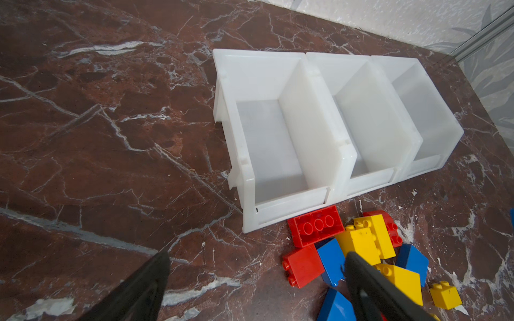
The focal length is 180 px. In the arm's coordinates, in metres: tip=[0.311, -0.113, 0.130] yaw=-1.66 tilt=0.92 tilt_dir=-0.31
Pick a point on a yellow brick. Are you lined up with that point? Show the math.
Yellow brick: at (373, 222)
Going straight down, the gripper lands at: (223, 255)
Gap right in the picture ≈ 0.187 m
Gap up in the picture ≈ 0.034 m
Picture right, in the arm's axes = (cos(yaw), sin(yaw)) = (cos(-1.66), sin(-1.66)) = (-0.089, -0.996)
Picture up, in the arm's axes = (-sin(yaw), cos(yaw)) = (0.996, -0.089)
Move = gap right × picture right + gap up × picture up = 0.187 × (-0.089, -0.996) + 0.034 × (0.996, -0.089) = (0.017, -0.189) m
Target = tip + move = (0.311, -0.113) + (0.017, -0.189) = (0.328, -0.302) m
Distance to move = √(0.017² + (-0.189)²) = 0.190 m
Lined up (within 0.02 m)? 0.190 ≥ 0.02, so no
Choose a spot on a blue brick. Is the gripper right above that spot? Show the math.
Blue brick: at (413, 261)
Going straight down, the gripper lands at: (223, 255)
Gap right in the picture ≈ 0.259 m
Gap up in the picture ≈ -0.011 m
Picture right, in the arm's axes = (cos(yaw), sin(yaw)) = (cos(-1.66), sin(-1.66)) = (-0.089, -0.996)
Picture up, in the arm's axes = (-sin(yaw), cos(yaw)) = (0.996, -0.089)
Move = gap right × picture right + gap up × picture up = 0.259 × (-0.089, -0.996) + (-0.011) × (0.996, -0.089) = (-0.034, -0.257) m
Target = tip + move = (0.311, -0.113) + (-0.034, -0.257) = (0.277, -0.370) m
Distance to move = √((-0.034)² + (-0.257)²) = 0.259 m
Lined up (within 0.02 m)? 0.259 ≥ 0.02, so no
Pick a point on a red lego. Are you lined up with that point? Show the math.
Red lego: at (316, 225)
Going straight down, the gripper lands at: (223, 255)
Gap right in the picture ≈ 0.113 m
Gap up in the picture ≈ 0.030 m
Picture right, in the arm's axes = (cos(yaw), sin(yaw)) = (cos(-1.66), sin(-1.66)) = (-0.089, -0.996)
Picture up, in the arm's axes = (-sin(yaw), cos(yaw)) = (0.996, -0.089)
Move = gap right × picture right + gap up × picture up = 0.113 × (-0.089, -0.996) + 0.030 × (0.996, -0.089) = (0.020, -0.115) m
Target = tip + move = (0.311, -0.113) + (0.020, -0.115) = (0.331, -0.228) m
Distance to move = √(0.020² + (-0.115)²) = 0.117 m
Lined up (within 0.02 m)? 0.117 ≥ 0.02, so no
